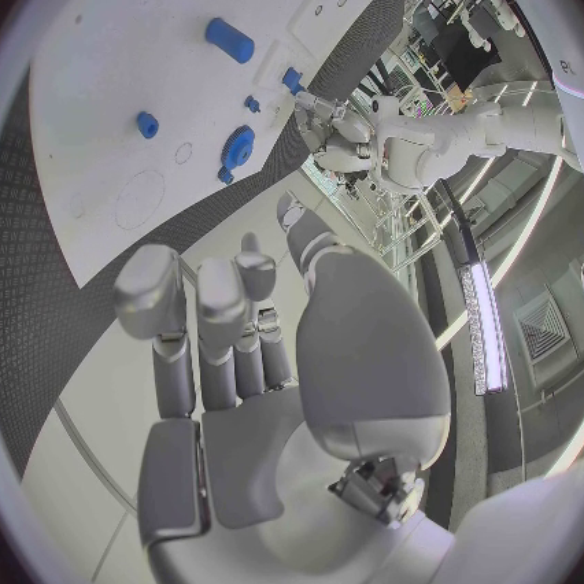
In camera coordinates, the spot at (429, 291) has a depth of 228 cm.
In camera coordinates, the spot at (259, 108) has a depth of 22 cm.
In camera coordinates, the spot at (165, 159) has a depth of 15 cm.
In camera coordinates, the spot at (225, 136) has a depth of 21 cm.
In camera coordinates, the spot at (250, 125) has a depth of 23 cm.
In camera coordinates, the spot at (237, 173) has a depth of 32 cm.
